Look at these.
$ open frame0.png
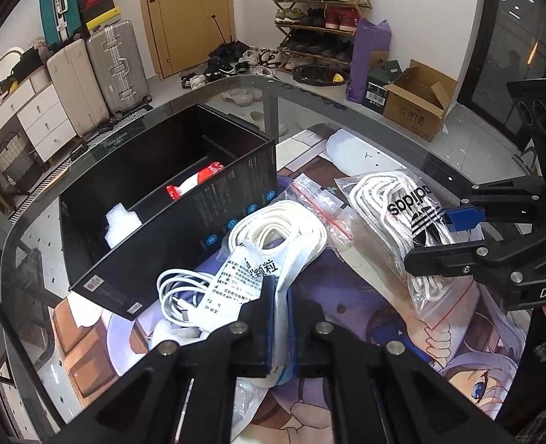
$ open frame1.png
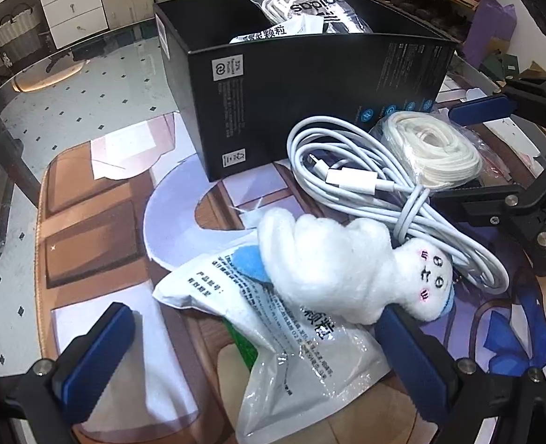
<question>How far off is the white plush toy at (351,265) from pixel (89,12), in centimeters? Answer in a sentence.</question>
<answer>They're about 183.9 centimetres apart.</answer>
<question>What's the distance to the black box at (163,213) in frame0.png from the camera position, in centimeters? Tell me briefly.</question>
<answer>Maybe 12.6 centimetres.</answer>
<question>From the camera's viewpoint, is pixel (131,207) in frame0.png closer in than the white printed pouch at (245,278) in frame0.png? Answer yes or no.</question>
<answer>no</answer>
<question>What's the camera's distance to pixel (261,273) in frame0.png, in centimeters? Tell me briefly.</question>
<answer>About 13.9 centimetres.</answer>
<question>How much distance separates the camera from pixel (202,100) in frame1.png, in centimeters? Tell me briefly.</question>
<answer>Depth: 10.8 centimetres.</answer>
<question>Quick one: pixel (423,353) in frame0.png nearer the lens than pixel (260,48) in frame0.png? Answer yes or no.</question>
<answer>yes</answer>
